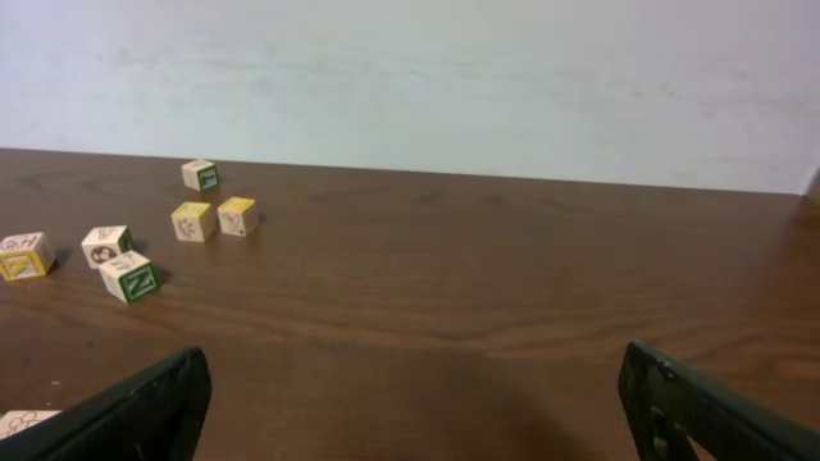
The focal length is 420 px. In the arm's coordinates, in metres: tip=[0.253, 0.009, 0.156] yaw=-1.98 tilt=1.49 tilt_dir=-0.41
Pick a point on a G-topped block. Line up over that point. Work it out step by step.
G-topped block: pixel (27, 254)
Going straight down, the gripper lands: below the image
Gap right in the image ≈ -0.336 m
Gap up in the image ≈ 0.239 m
Image right, in the arm's axes = (cos(yaw), sin(yaw)) = (cos(-1.98), sin(-1.98)) = (-0.398, -0.917)
Image up, in the arm's axes = (-sin(yaw), cos(yaw)) = (0.917, -0.398)
Move = gap right · image right + gap up · image up = -0.336 · (-0.398, -0.917) + 0.239 · (0.917, -0.398) = (0.353, 0.213) m
Goal = tip + move = (0.253, 0.009) + (0.353, 0.213) = (0.606, 0.222) m
Length of the move = √(0.353² + 0.213²) = 0.412 m
Lined up to begin with (within 0.02 m)? 0.412 ≥ 0.02, so no
